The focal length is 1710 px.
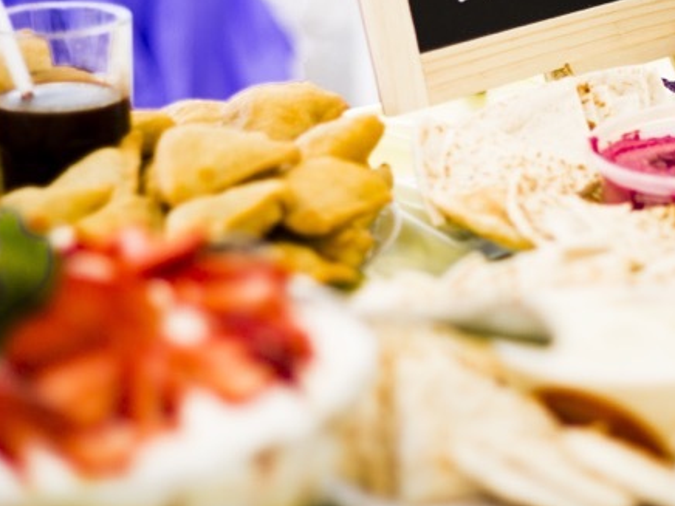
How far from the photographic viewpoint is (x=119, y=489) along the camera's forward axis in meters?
0.62

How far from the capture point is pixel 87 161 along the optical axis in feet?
3.70

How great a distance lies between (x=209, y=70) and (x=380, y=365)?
3054 mm

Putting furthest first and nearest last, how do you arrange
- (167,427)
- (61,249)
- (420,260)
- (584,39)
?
(584,39)
(420,260)
(61,249)
(167,427)

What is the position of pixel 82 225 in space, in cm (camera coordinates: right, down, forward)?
(-15, -2, 105)

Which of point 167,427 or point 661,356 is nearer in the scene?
point 167,427

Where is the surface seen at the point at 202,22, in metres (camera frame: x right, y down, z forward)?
(-0.29, -0.50, 3.71)

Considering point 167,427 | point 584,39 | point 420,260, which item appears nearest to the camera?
point 167,427

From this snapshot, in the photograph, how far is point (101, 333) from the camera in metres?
0.66

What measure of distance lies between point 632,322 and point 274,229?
0.32 m

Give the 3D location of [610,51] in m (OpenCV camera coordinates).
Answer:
(0.23, -0.17, 1.41)

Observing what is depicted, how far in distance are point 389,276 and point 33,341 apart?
49 centimetres

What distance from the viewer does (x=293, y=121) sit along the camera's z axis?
1235 millimetres

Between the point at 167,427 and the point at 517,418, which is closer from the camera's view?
the point at 167,427

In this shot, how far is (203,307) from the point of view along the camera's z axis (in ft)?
2.32

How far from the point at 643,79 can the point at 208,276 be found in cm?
65

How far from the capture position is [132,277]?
2.30 feet

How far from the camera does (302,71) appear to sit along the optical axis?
422 centimetres

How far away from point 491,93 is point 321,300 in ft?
3.18

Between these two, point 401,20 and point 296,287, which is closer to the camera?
point 296,287

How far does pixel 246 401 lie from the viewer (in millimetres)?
654

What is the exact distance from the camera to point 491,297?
832 millimetres

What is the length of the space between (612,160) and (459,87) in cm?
19
